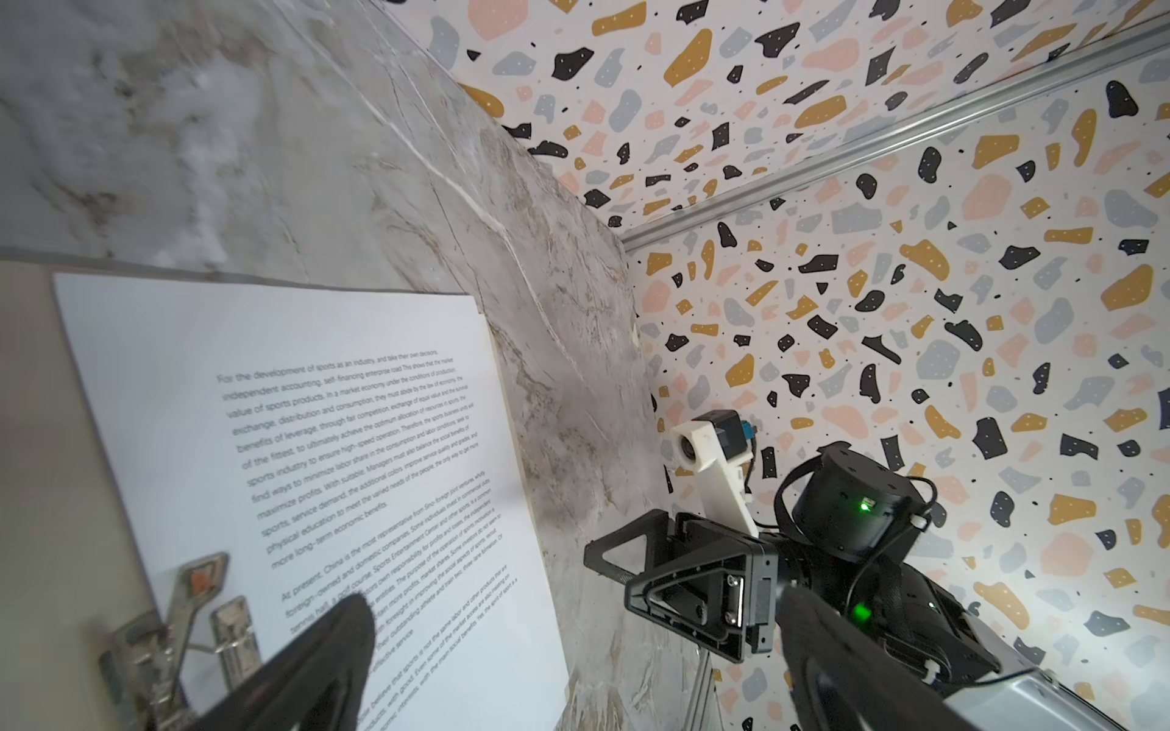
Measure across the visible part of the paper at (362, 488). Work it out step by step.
Physical span ≈ 20.6 cm
Edges: (136, 541), (514, 453)
Span in pixels = √((514 − 136)² + (541 − 453)²) = 388 px
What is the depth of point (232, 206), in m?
0.177
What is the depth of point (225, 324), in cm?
16.6
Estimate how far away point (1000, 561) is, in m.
0.622
